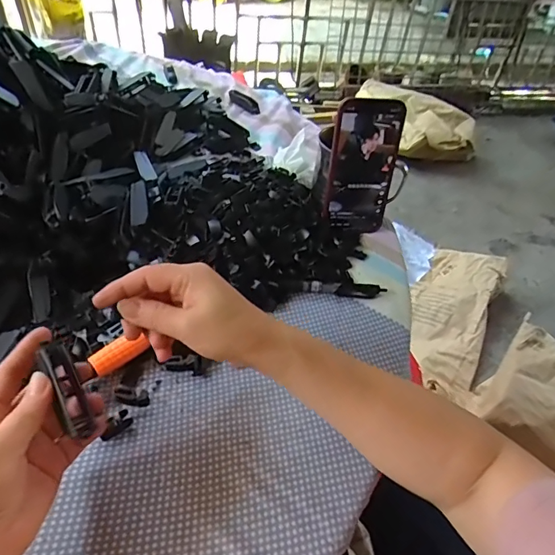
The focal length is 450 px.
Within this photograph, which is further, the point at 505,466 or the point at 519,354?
the point at 519,354

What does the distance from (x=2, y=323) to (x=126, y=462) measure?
181 mm

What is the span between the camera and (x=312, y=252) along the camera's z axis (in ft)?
1.673

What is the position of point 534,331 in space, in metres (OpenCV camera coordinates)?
(0.747, 0.158, 1.314)

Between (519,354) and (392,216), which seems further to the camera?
(392,216)

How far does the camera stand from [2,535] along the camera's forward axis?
0.249m

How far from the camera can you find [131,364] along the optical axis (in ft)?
1.334

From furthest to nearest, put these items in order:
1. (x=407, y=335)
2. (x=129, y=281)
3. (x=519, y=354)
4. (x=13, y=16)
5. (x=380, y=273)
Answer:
(x=13, y=16) → (x=519, y=354) → (x=380, y=273) → (x=407, y=335) → (x=129, y=281)

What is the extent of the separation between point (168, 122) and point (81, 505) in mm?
511

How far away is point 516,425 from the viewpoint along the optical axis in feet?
3.799

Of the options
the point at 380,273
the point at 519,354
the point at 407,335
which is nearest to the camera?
the point at 407,335

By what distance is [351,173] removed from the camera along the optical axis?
0.536 metres

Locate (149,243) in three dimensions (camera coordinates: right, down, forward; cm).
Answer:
(-14.0, -3.7, 49.5)

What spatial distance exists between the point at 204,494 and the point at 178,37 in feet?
8.226

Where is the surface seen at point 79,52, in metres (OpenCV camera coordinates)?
(-0.402, -0.457, 0.916)

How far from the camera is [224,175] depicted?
0.594 meters

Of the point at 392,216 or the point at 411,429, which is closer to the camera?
the point at 411,429

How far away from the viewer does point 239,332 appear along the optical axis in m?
0.310

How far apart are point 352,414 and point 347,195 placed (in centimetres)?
29.7

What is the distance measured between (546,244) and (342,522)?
2079 mm

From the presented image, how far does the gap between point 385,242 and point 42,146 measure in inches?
16.66

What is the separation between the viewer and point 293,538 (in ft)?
1.054

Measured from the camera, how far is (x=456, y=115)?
2.531 m
